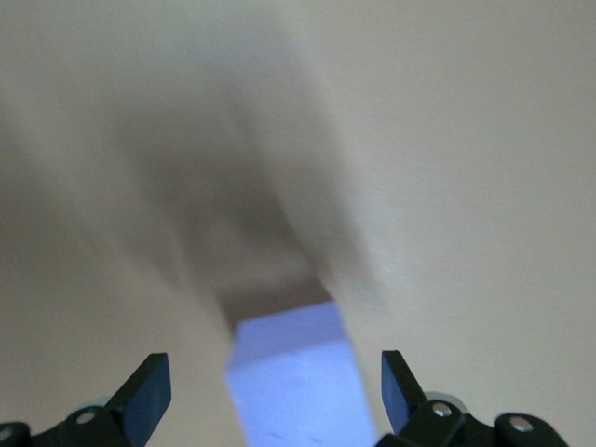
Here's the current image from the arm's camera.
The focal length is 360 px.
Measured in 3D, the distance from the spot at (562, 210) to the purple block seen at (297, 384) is 18.9 centimetres.
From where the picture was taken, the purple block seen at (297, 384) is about 16.0 centimetres away.
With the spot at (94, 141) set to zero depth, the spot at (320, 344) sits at -4.7 centimetres.
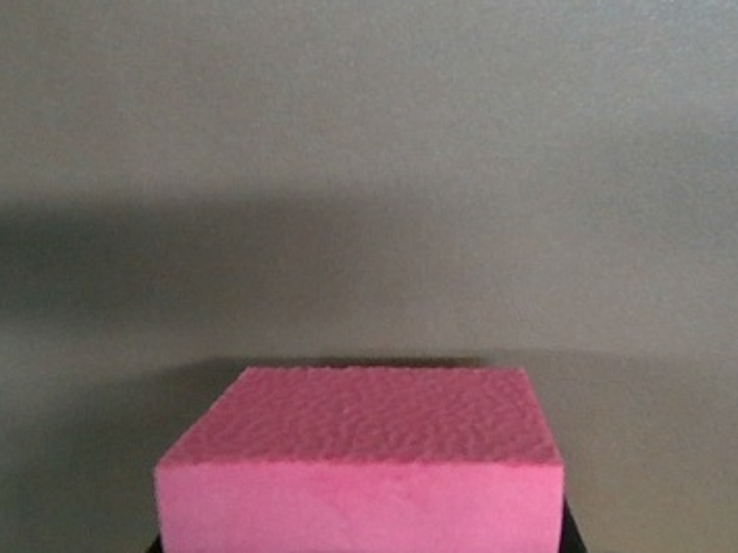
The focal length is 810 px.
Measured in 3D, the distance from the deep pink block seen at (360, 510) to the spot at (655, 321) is 10.4 centimetres.
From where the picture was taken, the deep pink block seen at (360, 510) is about 11.7 centimetres away.
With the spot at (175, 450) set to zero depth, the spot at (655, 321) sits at 6.5 centimetres.
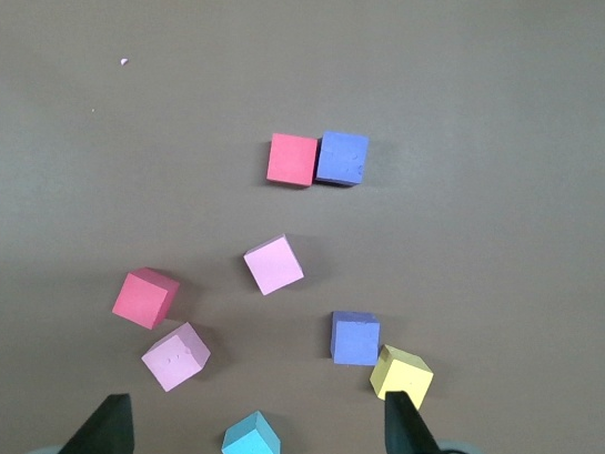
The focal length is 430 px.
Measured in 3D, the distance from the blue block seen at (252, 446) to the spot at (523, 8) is 71.1 centimetres.
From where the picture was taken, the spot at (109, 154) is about 61.5 centimetres away.
